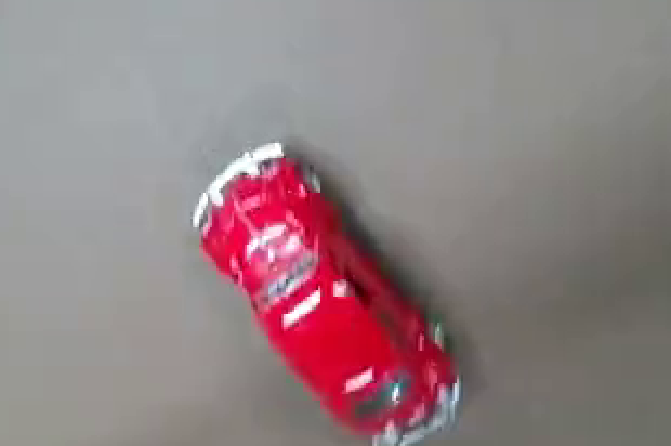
**How wide should I open the fingers to get around the car?**
Roughly 4.5 cm.

**The car length?**
Roughly 12.3 cm.

**i need the depth for the car**
Roughly 29.1 cm.

